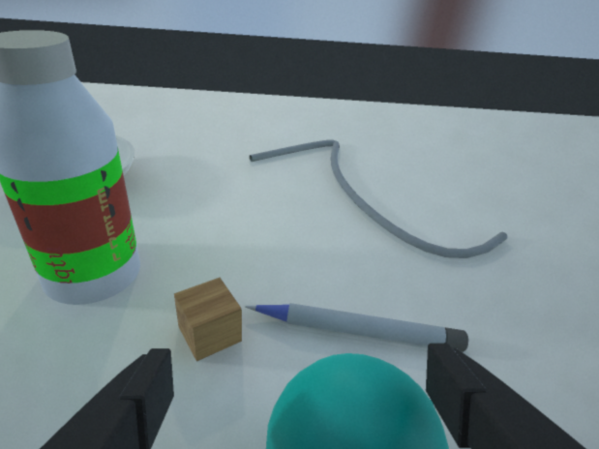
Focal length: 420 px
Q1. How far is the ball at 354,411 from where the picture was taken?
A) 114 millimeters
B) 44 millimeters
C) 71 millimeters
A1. A

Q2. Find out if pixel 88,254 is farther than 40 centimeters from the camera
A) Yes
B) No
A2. B

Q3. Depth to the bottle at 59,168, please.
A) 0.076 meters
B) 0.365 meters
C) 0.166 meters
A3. C

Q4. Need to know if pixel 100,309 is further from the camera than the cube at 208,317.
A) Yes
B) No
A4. A

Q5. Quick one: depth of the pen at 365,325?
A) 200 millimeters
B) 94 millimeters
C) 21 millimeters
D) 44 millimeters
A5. A

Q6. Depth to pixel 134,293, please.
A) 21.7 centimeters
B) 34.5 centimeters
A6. A

